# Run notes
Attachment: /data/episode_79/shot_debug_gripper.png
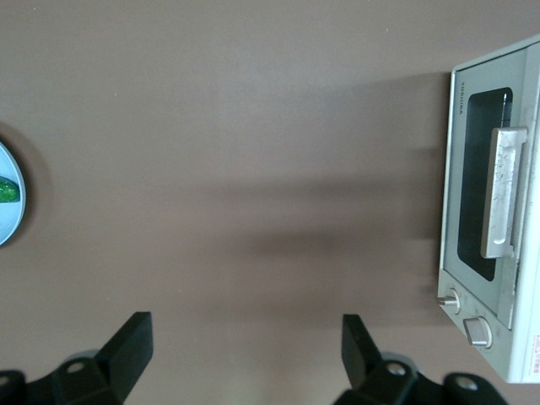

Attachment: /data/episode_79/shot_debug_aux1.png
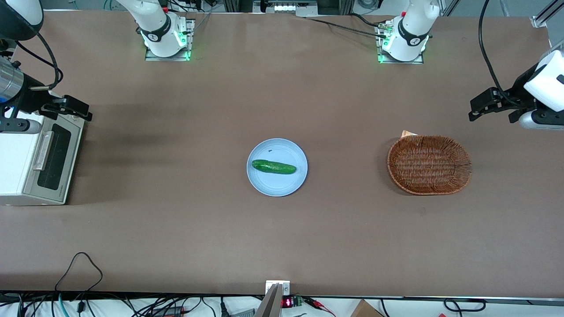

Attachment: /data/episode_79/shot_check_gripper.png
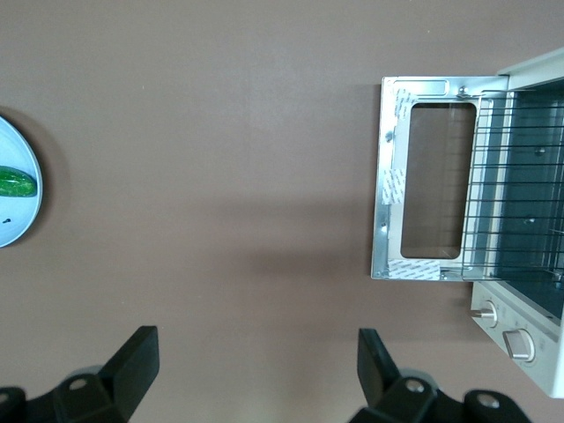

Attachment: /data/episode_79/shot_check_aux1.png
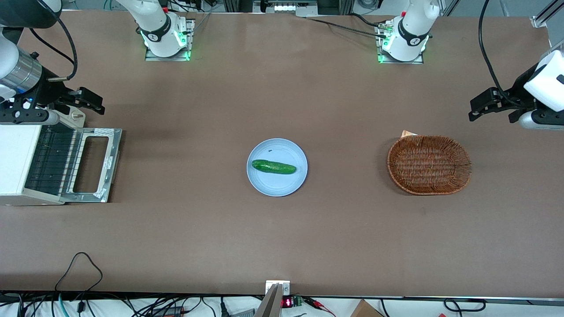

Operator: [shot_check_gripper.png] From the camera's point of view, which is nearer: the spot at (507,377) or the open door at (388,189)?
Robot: It looks like the open door at (388,189) is nearer.
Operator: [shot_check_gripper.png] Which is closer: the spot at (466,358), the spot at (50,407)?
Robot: Closer: the spot at (50,407)
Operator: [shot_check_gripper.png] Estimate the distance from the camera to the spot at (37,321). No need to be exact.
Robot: Roughly 23 in.
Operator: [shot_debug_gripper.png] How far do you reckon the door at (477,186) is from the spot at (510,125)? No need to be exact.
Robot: 4 in or so.
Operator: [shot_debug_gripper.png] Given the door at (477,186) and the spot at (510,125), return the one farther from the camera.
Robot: That's the door at (477,186).
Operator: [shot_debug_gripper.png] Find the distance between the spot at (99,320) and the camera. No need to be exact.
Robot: About 23 in.
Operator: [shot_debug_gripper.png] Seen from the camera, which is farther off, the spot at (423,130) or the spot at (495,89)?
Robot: The spot at (423,130).
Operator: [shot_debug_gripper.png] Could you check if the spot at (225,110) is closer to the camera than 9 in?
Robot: No.
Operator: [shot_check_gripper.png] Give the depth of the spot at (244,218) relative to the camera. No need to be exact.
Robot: Roughly 21 in.
